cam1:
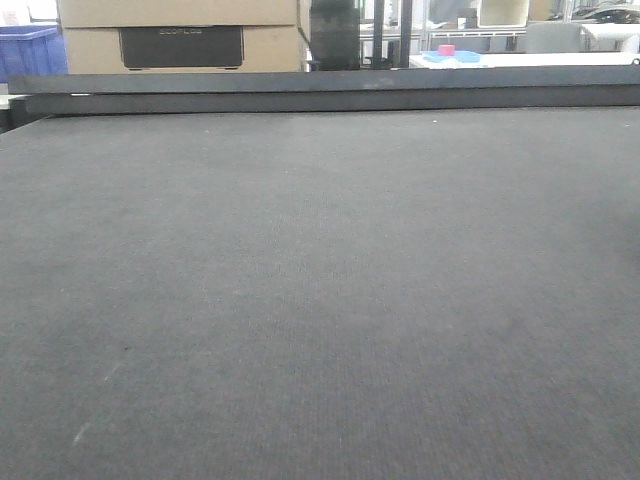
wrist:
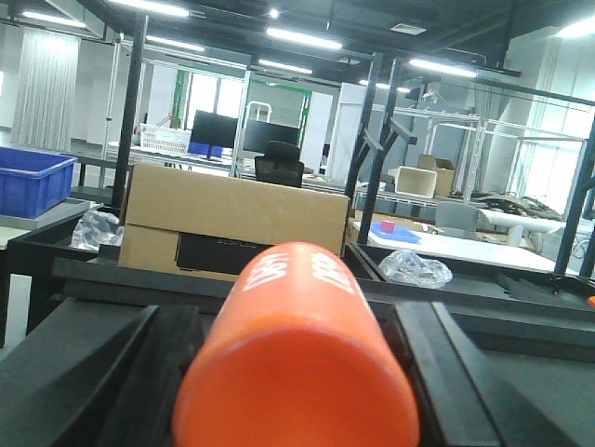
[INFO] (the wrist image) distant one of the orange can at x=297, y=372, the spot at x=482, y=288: the spot at x=482, y=288
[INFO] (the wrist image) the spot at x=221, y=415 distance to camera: 0.08 meters
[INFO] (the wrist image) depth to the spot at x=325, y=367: 0.08 meters
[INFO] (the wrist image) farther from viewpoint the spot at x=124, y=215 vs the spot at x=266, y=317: the spot at x=124, y=215
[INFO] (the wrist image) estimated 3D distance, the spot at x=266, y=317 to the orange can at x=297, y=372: 0.01 meters
